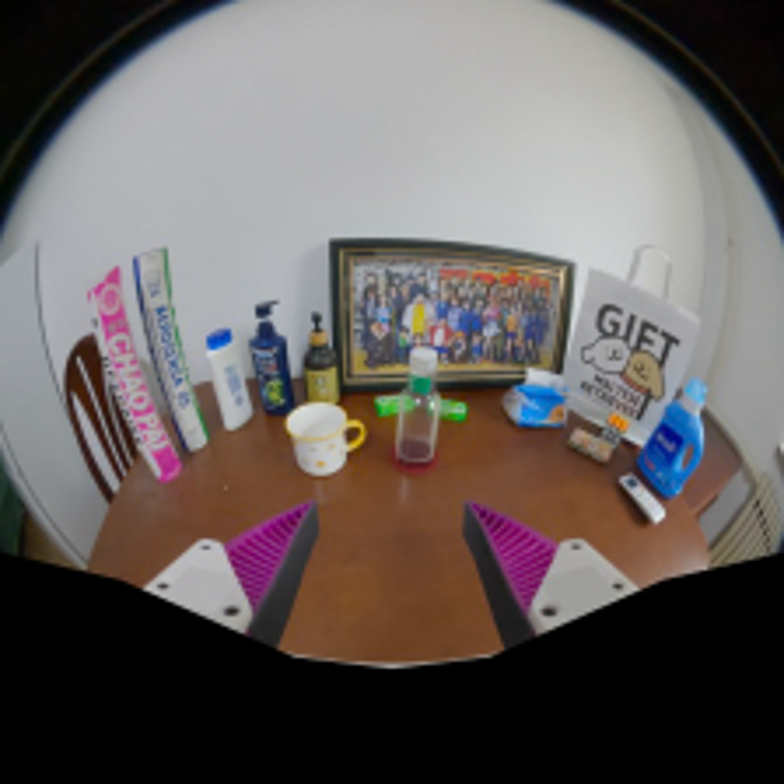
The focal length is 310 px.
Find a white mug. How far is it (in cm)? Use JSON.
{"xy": [313, 446], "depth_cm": 44.8}
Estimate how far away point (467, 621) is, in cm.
28.2
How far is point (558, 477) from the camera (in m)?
0.485
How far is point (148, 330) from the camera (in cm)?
36.7
